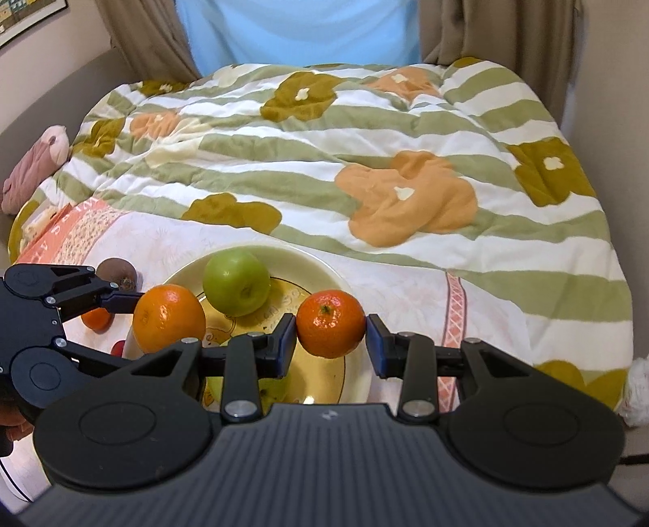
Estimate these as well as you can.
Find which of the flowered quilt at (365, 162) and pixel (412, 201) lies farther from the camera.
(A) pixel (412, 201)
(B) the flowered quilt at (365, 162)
B
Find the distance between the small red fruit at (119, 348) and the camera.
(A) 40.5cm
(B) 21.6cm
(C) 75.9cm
B
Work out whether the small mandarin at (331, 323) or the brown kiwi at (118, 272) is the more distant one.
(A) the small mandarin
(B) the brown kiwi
B
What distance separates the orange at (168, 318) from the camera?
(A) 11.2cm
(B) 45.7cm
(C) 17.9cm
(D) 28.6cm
C
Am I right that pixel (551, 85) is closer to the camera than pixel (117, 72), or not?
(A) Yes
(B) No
A
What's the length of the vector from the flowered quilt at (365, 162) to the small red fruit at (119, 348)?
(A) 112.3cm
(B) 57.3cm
B
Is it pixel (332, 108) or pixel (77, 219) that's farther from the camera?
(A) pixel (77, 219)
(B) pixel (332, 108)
B
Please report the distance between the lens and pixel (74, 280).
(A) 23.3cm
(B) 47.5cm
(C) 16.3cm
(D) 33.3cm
C
